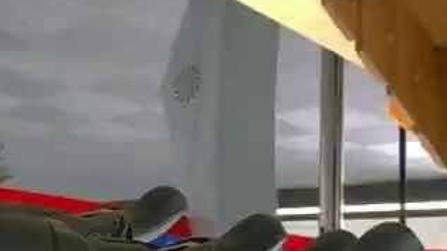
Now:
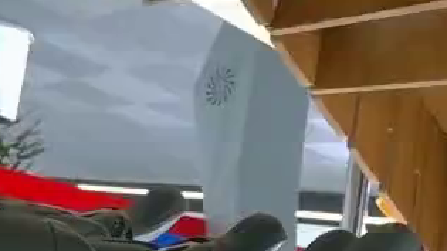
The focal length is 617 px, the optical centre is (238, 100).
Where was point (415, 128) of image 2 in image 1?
[411, 37]
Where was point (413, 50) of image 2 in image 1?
out of view
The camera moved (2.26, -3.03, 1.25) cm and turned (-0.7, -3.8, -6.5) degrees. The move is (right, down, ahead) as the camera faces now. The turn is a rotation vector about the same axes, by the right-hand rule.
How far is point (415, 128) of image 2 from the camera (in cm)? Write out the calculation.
In image 1: (411, 37)
Lens distortion: small
Corrected for the turn = (411, 37) rotated by (0.7, 3.8, 6.5) degrees = (463, 51)
Parallax in y = 51 - 128 = -77 px
Pixels from centre = 51 - 100 = -49 px
Depth = (focal length × move down - pixels from centre × move ahead) / parallax = (617 × (-3.03) - (-49) × 1.25) / (-77) = (-1869.51 - (-61.25)) / (-77) = -1808.26 / (-77) = 23.5 cm
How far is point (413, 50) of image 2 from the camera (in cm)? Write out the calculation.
In image 1: out of view, so can't triangulate
Estimated depth ≈ 16.9 cm
